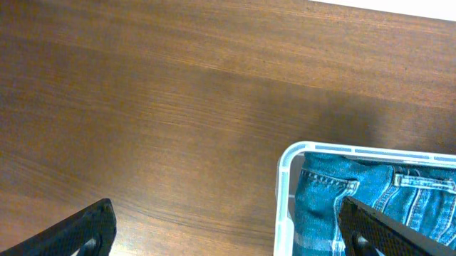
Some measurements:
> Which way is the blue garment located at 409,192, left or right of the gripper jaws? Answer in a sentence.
I'd say right.
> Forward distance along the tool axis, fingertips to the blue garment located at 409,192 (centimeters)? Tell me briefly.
13.2 centimetres from the fingertips.
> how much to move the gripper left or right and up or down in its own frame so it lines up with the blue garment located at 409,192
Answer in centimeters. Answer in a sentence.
Move the gripper 20.6 centimetres right and 10.7 centimetres down.
